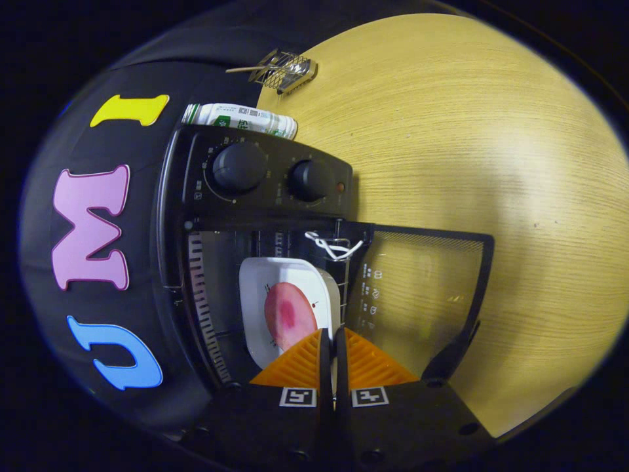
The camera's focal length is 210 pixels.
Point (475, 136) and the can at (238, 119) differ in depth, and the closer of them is point (475, 136).
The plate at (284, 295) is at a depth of 198 millimetres.
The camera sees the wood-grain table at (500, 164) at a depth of 124 millimetres.
